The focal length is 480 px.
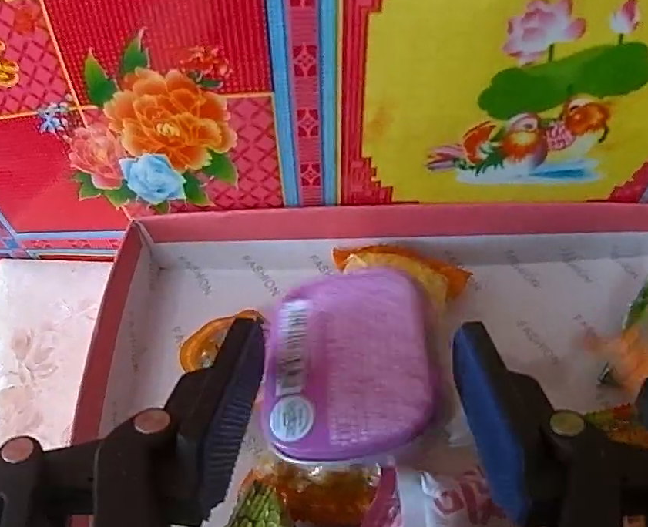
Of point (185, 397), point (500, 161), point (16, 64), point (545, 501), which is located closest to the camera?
point (545, 501)

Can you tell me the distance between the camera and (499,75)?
12.2cm

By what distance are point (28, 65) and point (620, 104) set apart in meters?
0.192

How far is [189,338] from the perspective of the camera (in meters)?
0.162

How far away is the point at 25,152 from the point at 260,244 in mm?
98

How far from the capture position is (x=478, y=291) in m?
0.181

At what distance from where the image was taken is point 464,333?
0.112m

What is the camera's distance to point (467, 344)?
10.8 cm

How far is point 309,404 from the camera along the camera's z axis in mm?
114

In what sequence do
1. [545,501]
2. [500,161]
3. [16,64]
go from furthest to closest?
[500,161] > [16,64] > [545,501]

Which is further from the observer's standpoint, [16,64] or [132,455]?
[16,64]

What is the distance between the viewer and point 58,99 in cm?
12.7

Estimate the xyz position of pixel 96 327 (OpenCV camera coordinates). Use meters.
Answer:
(-0.076, 0.023, 0.144)

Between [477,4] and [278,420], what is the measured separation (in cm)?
11.8

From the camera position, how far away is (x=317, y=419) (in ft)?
0.367

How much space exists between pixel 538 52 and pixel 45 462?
156 millimetres

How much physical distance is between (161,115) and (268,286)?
0.078 metres

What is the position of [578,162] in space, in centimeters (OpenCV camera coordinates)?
(9.2, -3.5, 15.0)

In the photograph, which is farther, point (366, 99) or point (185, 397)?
point (366, 99)

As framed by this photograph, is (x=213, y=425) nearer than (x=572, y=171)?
Yes

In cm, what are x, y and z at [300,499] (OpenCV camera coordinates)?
(-0.8, 7.2, 13.1)

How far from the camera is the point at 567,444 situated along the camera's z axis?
0.072 meters

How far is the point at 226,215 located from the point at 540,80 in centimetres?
11.6
